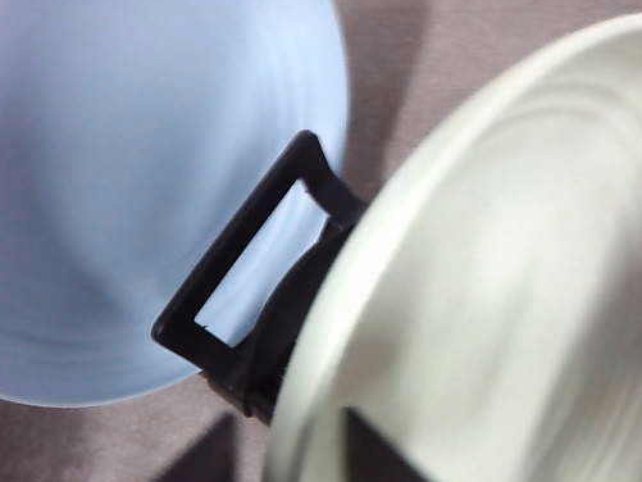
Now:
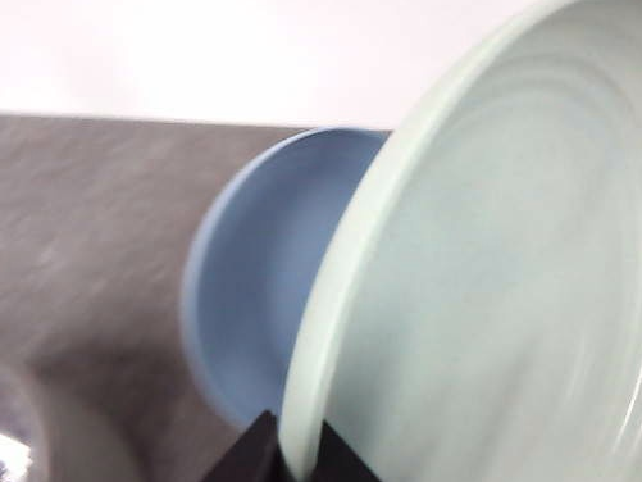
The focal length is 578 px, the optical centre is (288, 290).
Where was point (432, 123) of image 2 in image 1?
moved
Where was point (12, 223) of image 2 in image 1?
out of view
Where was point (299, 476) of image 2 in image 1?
on the gripper
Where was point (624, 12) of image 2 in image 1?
out of view
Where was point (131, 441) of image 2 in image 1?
out of view
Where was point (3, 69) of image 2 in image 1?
out of view
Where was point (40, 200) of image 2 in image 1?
out of view
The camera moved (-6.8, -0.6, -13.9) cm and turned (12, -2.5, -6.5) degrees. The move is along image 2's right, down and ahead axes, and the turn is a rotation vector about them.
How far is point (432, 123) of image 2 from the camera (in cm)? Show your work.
In image 1: it moved, so can't triangulate
Estimated depth ≈ 10.3 cm
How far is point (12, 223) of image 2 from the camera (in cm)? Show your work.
In image 1: out of view, so can't triangulate
Estimated depth ≈ 63.8 cm
